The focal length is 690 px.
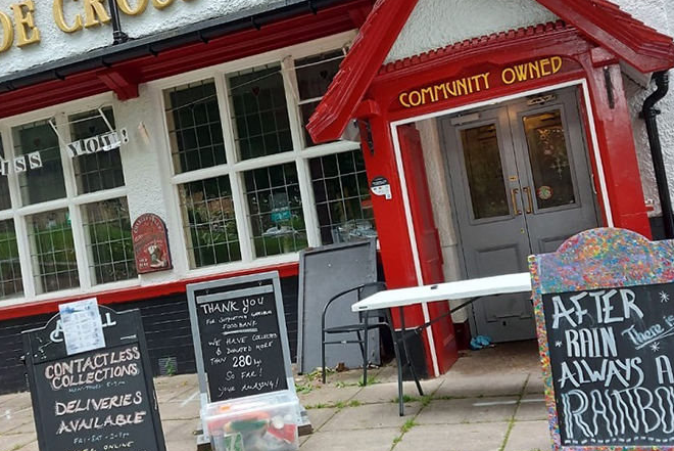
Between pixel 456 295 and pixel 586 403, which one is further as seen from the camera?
pixel 456 295

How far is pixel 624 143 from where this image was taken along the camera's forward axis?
534 centimetres

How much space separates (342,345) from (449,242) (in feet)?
5.02

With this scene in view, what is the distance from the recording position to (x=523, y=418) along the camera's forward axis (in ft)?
15.4

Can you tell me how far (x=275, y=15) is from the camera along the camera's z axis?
7021mm

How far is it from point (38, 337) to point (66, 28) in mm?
5044

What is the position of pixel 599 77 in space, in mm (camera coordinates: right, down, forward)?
(2039, -1148, 5343)

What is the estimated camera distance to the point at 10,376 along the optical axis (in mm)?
8797

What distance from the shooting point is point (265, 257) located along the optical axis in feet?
26.1

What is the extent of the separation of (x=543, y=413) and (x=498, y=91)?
2.56 meters

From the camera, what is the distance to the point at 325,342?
6685mm

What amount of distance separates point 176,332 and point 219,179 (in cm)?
188

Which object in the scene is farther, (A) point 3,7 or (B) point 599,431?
(A) point 3,7

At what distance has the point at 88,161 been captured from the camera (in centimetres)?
865

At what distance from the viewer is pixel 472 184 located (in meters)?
7.32

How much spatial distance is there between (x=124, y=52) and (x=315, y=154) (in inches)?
93.4

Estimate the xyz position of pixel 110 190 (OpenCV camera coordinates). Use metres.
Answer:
(-2.79, -0.43, 8.43)

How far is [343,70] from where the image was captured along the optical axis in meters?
5.66

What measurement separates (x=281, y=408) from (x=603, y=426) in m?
2.05

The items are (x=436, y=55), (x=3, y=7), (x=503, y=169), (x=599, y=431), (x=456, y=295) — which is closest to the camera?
(x=599, y=431)

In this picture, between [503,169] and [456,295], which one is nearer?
[456,295]

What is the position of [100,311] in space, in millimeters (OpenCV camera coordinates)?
(-1528, 555, 4422)

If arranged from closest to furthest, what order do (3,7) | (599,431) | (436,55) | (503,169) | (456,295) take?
(599,431) → (456,295) → (436,55) → (503,169) → (3,7)
